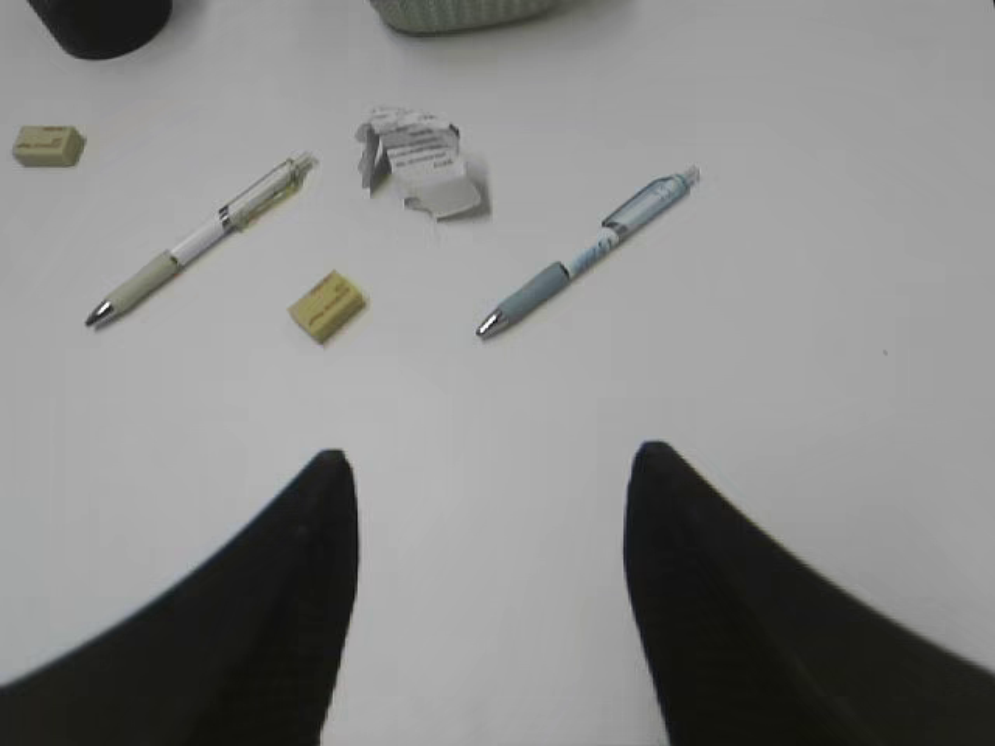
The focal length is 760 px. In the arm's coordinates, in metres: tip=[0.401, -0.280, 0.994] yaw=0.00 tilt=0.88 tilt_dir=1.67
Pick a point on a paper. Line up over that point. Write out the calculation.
Paper: pixel (420, 140)
Where the gripper would land: (548, 630)
Error right in the image ≈ -0.052 m
Error up in the image ≈ 0.231 m
Image right, in the arm's axes = (cos(yaw), sin(yaw)) = (cos(0.00), sin(0.00)) = (1.000, 0.000)
Image up, in the arm's axes = (-sin(yaw), cos(yaw)) = (0.000, 1.000)
Move = error right · image right + error up · image up = -0.052 · (1.000, 0.000) + 0.231 · (0.000, 1.000) = (-0.052, 0.231) m
Goal = tip + move = (0.401, -0.280) + (-0.052, 0.231) = (0.349, -0.049) m
Distance to move = √((-0.052)² + 0.231²) = 0.237 m
Lined up before the move (within 0.02 m)? 0.237 ≥ 0.02, so no
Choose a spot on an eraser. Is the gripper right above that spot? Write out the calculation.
Eraser: pixel (333, 302)
Where the gripper would land: (548, 630)
Error right in the image ≈ -0.098 m
Error up in the image ≈ 0.153 m
Image right, in the arm's axes = (cos(yaw), sin(yaw)) = (cos(0.00), sin(0.00)) = (1.000, 0.000)
Image up, in the arm's axes = (-sin(yaw), cos(yaw)) = (0.000, 1.000)
Move = error right · image right + error up · image up = -0.098 · (1.000, 0.000) + 0.153 · (0.000, 1.000) = (-0.098, 0.153) m
Goal = tip + move = (0.401, -0.280) + (-0.098, 0.153) = (0.303, -0.127) m
Distance to move = √((-0.098)² + 0.153²) = 0.182 m
Lined up (within 0.02 m)? 0.182 ≥ 0.02, so no
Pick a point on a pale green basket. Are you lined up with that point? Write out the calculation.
Pale green basket: pixel (409, 22)
Where the gripper would land: (548, 630)
Error right in the image ≈ -0.065 m
Error up in the image ≈ 0.338 m
Image right, in the arm's axes = (cos(yaw), sin(yaw)) = (cos(0.00), sin(0.00)) = (1.000, 0.000)
Image up, in the arm's axes = (-sin(yaw), cos(yaw)) = (0.000, 1.000)
Move = error right · image right + error up · image up = -0.065 · (1.000, 0.000) + 0.338 · (0.000, 1.000) = (-0.065, 0.338) m
Goal = tip + move = (0.401, -0.280) + (-0.065, 0.338) = (0.336, 0.058) m
Distance to move = √((-0.065)² + 0.338²) = 0.344 m
Lined up (within 0.02 m)? 0.344 ≥ 0.02, so no
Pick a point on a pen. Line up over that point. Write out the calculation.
Pen: pixel (661, 193)
Where the gripper would land: (548, 630)
Error right in the image ≈ 0.068 m
Error up in the image ≈ 0.207 m
Image right, in the arm's axes = (cos(yaw), sin(yaw)) = (cos(0.00), sin(0.00)) = (1.000, 0.000)
Image up, in the arm's axes = (-sin(yaw), cos(yaw)) = (0.000, 1.000)
Move = error right · image right + error up · image up = 0.068 · (1.000, 0.000) + 0.207 · (0.000, 1.000) = (0.068, 0.207) m
Goal = tip + move = (0.401, -0.280) + (0.068, 0.207) = (0.469, -0.073) m
Distance to move = √(0.068² + 0.207²) = 0.218 m
Lined up before the move (within 0.02 m)? 0.218 ≥ 0.02, so no
